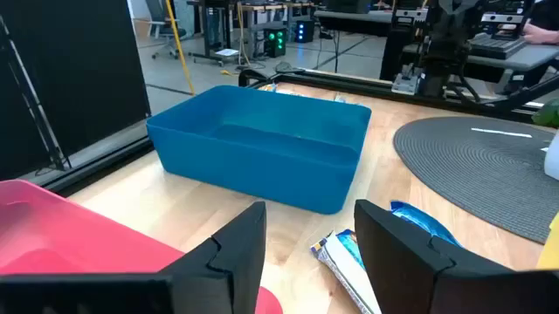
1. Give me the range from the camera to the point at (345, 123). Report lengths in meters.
0.396 meters
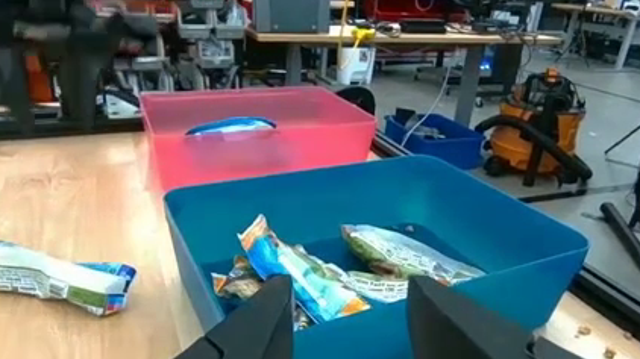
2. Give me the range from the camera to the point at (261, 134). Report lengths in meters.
0.506 meters
